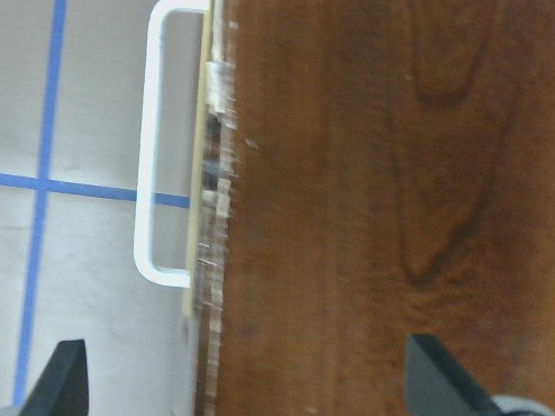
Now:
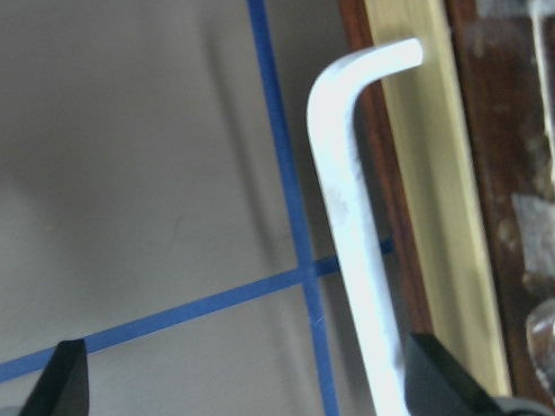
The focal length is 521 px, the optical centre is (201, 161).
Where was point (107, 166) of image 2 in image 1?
out of view
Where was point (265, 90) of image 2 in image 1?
[50, 53]
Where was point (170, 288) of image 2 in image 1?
out of view
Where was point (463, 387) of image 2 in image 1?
on the gripper
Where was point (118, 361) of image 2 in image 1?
out of view
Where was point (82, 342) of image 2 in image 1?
on the gripper
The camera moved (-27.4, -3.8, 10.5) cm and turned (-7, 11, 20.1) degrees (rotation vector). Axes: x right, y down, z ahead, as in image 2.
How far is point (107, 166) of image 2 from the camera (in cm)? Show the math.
Same point in image 1: out of view, so can't triangulate
Depth ~ 26.8 cm
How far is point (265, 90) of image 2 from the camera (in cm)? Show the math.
Same point in image 1: (50, 53)
Lens distortion: small
With the camera's turn undone = (50, 53) rotated by (7, -11, -20.1) degrees = (-115, 58)
Parallax in x = -115 - 265 = -380 px
Pixels from centre = -115 - 201 = -316 px
Depth = (focal length * move right - pixels from centre * move ahead) / parallax = (521 * (-27.4) - (-316) * 10.5) / (-380) = (-14275.4 - (-3318)) / (-380) = -10957.4 / (-380) = 28.8 cm
